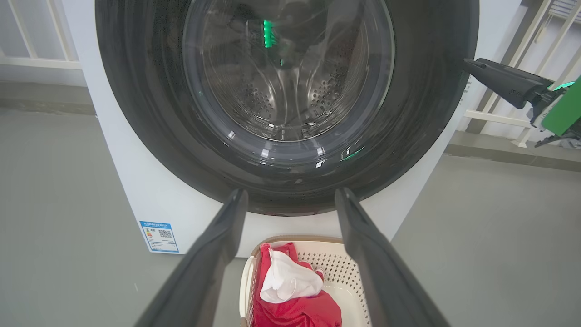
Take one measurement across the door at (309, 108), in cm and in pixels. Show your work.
Physical size ~ 48.9 cm
Edge pixels: (120, 108), (455, 108)
Size in the image = 455 - 120 = 335 px
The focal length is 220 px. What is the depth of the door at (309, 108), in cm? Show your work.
Depth = focal length * physical size / size in the image = 220 * 48.9 / 335 = 32.1 cm
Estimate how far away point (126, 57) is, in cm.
27.3
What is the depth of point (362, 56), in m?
0.328
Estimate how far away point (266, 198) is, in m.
0.417
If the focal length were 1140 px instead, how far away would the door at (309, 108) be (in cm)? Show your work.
Depth = focal length * physical size / size in the image = 1140 * 48.9 / 335 = 166.4 cm
